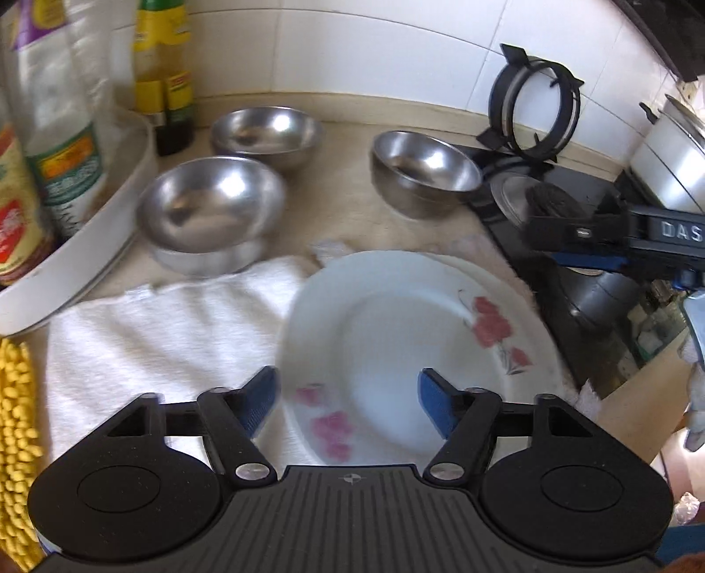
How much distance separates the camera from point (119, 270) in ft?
0.717

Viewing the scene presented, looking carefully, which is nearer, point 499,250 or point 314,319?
point 314,319

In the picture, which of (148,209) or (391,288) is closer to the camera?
(391,288)

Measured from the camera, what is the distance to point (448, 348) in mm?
156

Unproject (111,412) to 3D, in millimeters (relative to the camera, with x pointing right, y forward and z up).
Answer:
(-146, 152, -69)

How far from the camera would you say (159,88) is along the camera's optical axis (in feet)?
0.814

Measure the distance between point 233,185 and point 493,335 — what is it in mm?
219

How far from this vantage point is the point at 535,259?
12.51 inches

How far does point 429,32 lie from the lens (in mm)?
344

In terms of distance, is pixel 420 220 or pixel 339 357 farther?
pixel 420 220

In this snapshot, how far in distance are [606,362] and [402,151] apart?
0.303 meters

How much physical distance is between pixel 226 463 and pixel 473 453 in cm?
5.5

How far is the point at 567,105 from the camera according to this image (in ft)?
1.448

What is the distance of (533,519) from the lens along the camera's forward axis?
4.3 cm

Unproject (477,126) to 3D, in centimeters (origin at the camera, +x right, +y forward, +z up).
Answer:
(21.9, 48.8, 29.9)

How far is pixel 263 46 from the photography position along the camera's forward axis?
313mm

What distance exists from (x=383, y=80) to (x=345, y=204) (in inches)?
9.60

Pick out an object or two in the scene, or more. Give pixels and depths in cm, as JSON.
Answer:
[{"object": "yellow-labelled bottle", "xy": [163, 57], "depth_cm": 22.3}, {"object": "white towel", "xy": [168, 335], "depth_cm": 19.3}, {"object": "white plate", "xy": [397, 335], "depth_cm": 15.6}, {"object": "white condiment rack", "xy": [88, 247], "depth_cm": 18.0}]
